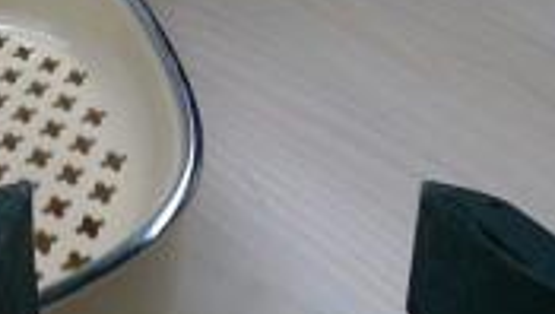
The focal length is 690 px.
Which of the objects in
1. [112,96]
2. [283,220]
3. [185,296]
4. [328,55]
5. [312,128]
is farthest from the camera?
[328,55]

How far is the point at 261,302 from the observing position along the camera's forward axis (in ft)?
0.911

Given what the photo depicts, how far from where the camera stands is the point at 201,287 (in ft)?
0.918

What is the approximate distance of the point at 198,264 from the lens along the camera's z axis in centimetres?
28.7

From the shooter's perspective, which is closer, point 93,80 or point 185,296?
point 93,80

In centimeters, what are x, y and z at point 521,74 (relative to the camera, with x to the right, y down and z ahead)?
(12.3, -4.2, 38.0)

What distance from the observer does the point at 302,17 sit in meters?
0.400

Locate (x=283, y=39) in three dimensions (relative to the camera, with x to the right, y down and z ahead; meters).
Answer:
(0.002, -0.064, 0.386)

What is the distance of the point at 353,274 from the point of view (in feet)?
0.953

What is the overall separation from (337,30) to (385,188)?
11.2 cm

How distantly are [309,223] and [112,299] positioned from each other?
16.7 centimetres

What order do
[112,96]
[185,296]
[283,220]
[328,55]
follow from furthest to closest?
[328,55]
[283,220]
[185,296]
[112,96]

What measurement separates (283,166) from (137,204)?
154 millimetres

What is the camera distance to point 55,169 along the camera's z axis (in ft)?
0.597

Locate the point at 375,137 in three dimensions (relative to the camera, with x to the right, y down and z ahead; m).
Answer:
(0.045, -0.009, 0.342)

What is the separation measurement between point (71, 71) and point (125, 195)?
0.174 ft

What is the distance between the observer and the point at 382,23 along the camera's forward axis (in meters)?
0.401

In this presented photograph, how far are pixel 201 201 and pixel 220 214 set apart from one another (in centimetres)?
1.1

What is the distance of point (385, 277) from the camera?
29.0 cm

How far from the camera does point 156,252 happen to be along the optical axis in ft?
0.487

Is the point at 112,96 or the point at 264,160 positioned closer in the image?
the point at 112,96

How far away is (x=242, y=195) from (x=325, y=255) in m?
0.046

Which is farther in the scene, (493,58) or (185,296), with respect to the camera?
(493,58)
